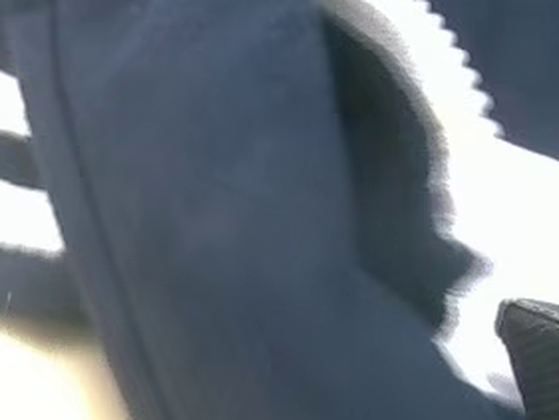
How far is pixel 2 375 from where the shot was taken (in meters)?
0.108

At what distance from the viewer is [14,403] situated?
0.348 feet

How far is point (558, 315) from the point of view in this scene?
0.295ft

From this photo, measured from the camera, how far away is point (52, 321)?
0.117 m

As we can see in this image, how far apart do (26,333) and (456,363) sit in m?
0.061

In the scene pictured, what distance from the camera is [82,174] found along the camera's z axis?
0.113m

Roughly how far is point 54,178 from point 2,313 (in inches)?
0.85

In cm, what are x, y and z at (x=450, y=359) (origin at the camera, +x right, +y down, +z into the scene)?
(2.0, 1.8, 9.6)

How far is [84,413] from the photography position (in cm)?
10.8

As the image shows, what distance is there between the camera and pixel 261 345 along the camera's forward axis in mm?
99

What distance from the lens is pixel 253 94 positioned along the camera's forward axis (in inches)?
4.51

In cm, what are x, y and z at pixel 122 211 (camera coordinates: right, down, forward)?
(-2.2, 0.0, 10.9)
